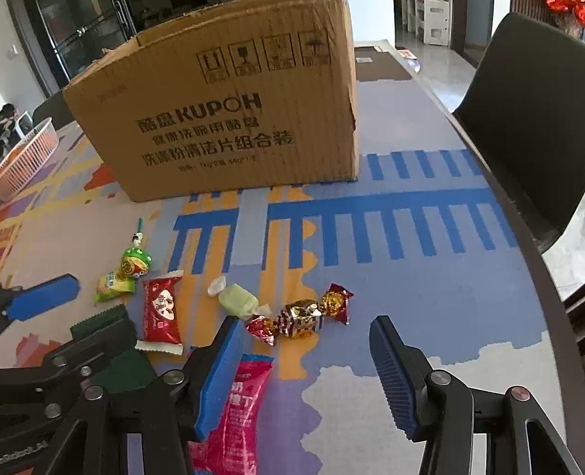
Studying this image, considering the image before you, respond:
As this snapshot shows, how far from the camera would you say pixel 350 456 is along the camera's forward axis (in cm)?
11.8

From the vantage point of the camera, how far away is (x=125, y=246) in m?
0.244

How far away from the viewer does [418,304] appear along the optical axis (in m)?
0.164

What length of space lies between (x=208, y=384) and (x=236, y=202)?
189 millimetres

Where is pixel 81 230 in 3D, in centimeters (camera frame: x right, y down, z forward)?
(-25.5, -1.0, 28.0)

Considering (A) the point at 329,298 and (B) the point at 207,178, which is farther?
(B) the point at 207,178

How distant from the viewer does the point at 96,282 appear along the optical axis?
225 mm

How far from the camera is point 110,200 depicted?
299 millimetres

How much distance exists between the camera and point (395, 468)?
10.8 centimetres

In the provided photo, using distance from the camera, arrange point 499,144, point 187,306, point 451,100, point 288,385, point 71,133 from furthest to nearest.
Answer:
point 451,100
point 71,133
point 499,144
point 187,306
point 288,385

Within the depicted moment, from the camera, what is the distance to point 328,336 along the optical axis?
0.536 feet

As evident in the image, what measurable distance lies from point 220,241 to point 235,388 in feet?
0.392

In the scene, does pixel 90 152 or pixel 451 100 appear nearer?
pixel 90 152

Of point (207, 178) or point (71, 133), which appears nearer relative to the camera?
point (207, 178)

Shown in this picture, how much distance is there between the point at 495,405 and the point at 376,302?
4.38 inches

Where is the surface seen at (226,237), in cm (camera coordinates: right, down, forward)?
(-5.2, 0.0, 22.5)

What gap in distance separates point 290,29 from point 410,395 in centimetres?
18.0

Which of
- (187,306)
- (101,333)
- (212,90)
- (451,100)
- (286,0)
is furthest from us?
(451,100)

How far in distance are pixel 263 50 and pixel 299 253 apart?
0.138 meters

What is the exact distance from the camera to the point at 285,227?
0.722 ft

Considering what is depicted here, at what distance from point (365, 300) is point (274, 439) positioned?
0.330 feet

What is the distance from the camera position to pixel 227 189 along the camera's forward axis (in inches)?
10.08

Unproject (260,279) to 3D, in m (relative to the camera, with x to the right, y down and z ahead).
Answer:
(-0.022, 0.029, 0.197)
